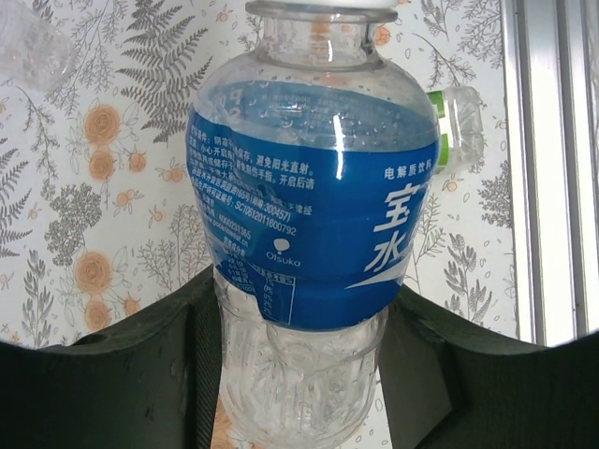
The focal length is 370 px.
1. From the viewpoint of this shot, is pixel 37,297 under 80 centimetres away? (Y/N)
Y
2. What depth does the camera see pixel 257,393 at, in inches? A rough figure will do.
5 inches
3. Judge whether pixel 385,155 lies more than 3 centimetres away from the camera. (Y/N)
Y
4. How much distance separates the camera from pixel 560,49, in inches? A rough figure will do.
11 inches
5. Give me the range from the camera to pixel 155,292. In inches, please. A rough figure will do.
14 inches
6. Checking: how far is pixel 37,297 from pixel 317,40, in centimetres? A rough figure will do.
41 centimetres
